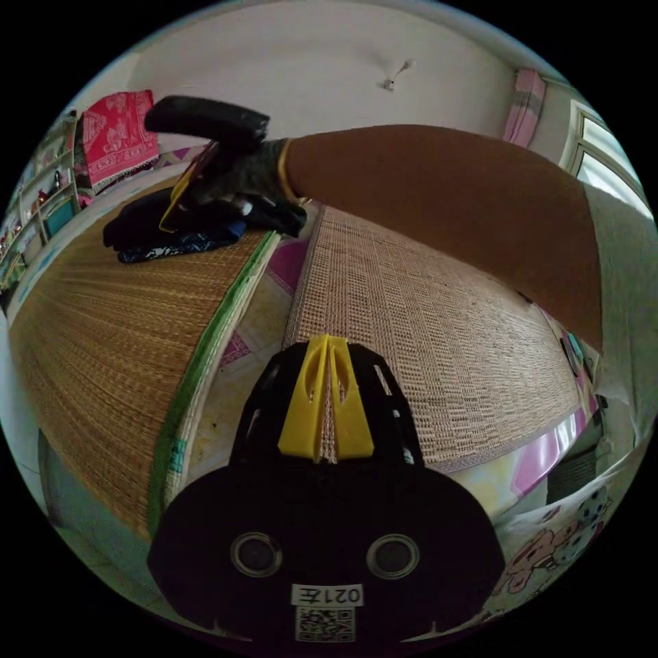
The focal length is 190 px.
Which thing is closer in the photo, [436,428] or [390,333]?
[436,428]

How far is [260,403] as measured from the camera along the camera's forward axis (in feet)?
0.248

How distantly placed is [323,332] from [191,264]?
0.245 meters

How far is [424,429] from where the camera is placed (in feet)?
0.654

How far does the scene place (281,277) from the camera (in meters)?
0.315

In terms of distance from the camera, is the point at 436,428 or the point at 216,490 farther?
the point at 436,428

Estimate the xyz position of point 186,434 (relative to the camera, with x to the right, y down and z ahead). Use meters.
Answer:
(-0.137, 0.094, 0.136)

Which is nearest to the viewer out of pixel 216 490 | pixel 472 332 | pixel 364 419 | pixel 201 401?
pixel 216 490

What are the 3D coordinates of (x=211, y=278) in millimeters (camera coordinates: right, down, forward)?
(-179, -82, 248)

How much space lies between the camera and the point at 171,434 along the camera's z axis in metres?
0.126

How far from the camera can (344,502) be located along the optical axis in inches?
1.60

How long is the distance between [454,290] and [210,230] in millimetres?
534

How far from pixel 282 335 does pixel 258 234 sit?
0.230 meters

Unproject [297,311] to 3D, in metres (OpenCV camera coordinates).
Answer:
(-0.046, -0.030, 0.259)

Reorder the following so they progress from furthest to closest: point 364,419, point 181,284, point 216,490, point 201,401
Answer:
1. point 181,284
2. point 201,401
3. point 364,419
4. point 216,490

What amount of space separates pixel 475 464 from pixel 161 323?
1.466ft

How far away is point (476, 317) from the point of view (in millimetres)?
367

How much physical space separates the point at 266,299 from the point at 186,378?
16.2 centimetres

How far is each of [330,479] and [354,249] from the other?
1.364 ft

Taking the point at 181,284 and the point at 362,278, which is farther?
the point at 362,278

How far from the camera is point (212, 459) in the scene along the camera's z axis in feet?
0.474

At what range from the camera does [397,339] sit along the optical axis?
0.271 meters

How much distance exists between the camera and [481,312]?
383 mm
